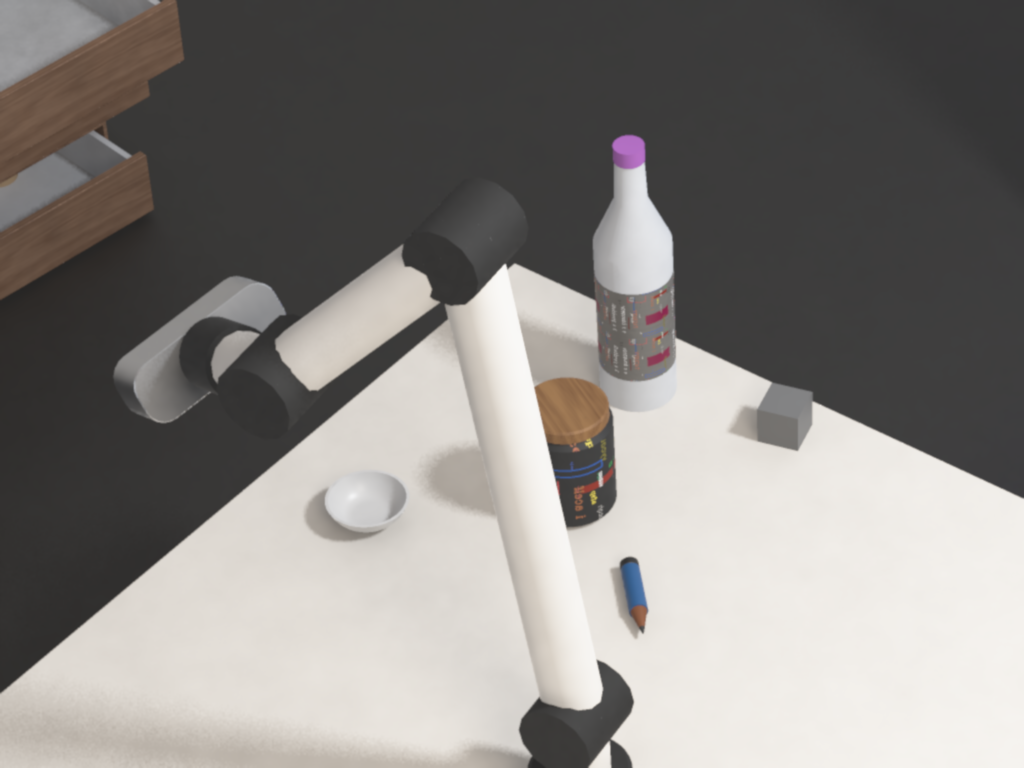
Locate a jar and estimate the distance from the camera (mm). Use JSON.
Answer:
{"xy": [579, 447], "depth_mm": 3693}

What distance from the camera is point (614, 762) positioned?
11.419 ft

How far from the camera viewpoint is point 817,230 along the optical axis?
16.558ft

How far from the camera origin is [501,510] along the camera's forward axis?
3278mm

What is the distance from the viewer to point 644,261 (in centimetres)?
376.2

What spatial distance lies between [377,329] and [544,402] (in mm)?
574

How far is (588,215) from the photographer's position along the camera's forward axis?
5094mm

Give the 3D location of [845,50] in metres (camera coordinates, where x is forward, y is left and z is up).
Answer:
(5.335, -0.450, 0.450)

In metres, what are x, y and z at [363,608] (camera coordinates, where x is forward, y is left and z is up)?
(3.694, 0.139, -0.210)

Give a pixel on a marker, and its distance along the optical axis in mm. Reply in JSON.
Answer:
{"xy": [634, 591], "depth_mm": 3667}

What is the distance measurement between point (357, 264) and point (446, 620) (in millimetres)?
1423

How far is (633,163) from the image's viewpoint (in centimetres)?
371.1

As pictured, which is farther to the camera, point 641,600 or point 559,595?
point 641,600

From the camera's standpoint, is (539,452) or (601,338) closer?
(539,452)

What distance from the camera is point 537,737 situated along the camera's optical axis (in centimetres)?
341.8

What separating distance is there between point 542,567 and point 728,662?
37.1cm

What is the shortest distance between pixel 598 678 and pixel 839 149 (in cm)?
188.7

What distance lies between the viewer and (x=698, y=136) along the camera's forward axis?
520.8 cm

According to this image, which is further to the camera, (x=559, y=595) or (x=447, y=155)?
(x=447, y=155)
